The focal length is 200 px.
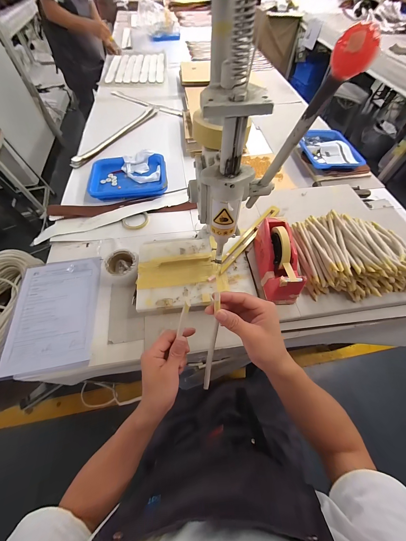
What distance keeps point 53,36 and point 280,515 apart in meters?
2.297

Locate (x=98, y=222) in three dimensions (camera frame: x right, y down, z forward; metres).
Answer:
(-0.357, -0.164, 0.698)

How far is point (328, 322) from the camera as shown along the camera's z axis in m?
0.506

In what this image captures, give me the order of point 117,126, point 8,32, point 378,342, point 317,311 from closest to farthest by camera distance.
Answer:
1. point 317,311
2. point 378,342
3. point 117,126
4. point 8,32

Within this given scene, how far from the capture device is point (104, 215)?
71.3 centimetres

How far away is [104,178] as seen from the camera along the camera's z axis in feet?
2.652

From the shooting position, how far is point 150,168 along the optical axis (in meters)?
0.817

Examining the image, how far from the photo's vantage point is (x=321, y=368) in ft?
3.668

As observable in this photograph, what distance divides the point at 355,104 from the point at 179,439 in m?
2.593

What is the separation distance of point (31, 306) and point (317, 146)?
3.744ft

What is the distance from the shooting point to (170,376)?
1.003 ft

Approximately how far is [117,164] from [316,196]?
2.472 feet

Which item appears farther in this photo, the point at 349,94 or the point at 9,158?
the point at 349,94

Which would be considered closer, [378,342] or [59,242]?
[59,242]

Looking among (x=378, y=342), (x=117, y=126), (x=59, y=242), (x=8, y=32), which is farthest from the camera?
(x=8, y=32)

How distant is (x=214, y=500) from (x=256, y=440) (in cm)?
25.9

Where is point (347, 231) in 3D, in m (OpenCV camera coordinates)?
(0.349, -0.094, 0.492)

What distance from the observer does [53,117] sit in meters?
1.845

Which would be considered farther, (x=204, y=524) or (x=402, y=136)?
(x=402, y=136)

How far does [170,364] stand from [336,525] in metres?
0.259

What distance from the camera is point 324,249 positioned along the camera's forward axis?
486 millimetres

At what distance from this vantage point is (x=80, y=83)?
5.064 ft

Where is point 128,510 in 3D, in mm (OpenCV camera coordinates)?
(-97, 313, 266)
